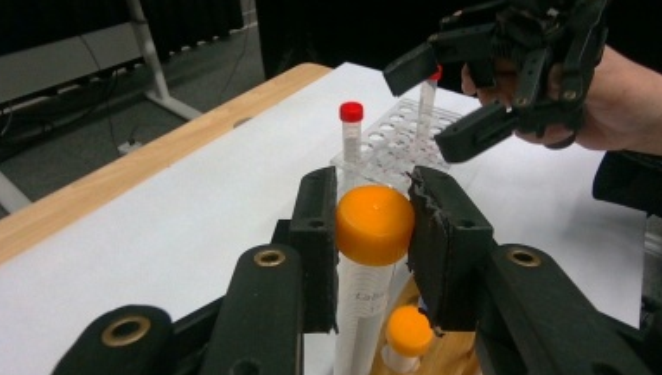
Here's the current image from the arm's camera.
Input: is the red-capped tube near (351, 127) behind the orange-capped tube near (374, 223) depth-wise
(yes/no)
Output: yes
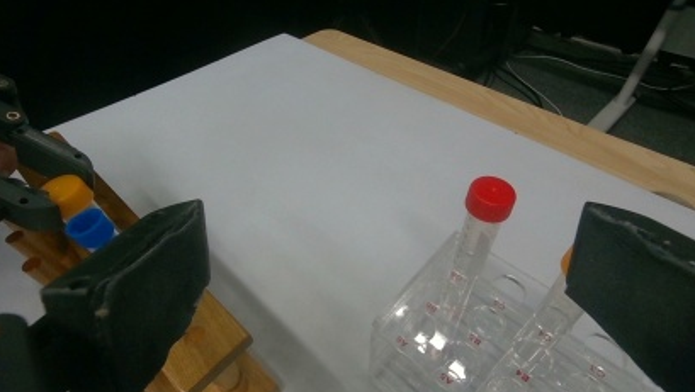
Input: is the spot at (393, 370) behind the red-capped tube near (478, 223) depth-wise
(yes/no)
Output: yes
